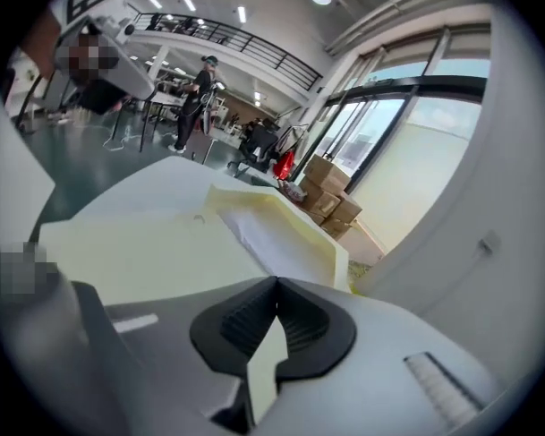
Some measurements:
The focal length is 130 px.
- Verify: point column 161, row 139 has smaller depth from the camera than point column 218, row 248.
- no
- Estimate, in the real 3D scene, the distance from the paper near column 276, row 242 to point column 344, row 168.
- 176 cm or so.
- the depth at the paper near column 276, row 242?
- 31 cm from the camera.
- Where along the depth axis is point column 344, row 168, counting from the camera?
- Its depth is about 160 cm.
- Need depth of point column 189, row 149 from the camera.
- 227 cm, roughly.
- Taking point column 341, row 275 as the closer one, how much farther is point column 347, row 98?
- Point column 347, row 98 is 163 cm farther back.
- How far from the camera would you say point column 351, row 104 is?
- Roughly 181 cm.
